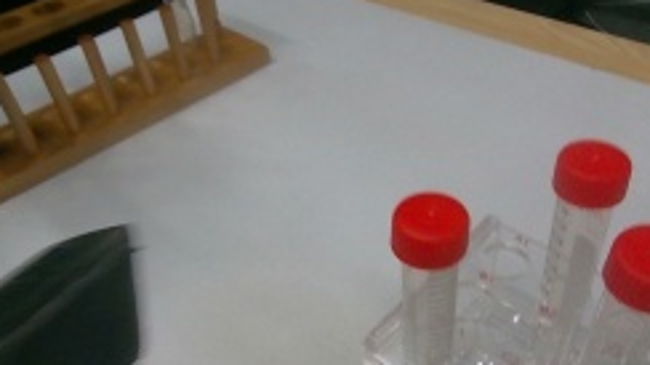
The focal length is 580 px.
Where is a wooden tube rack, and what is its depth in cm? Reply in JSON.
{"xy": [49, 137], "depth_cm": 39.7}
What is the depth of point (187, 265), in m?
0.322
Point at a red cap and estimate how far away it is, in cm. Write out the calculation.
Pixel: (430, 214)
Endpoints: (392, 230), (467, 230)
Apparent size = 467 - 392 = 75 px
Physical size: about 1.9 cm
Distance = focal length * physical size / apparent size = 580 * 1.9 / 75 = 14.7 cm
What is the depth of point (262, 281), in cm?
30.9
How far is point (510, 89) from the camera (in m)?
0.425
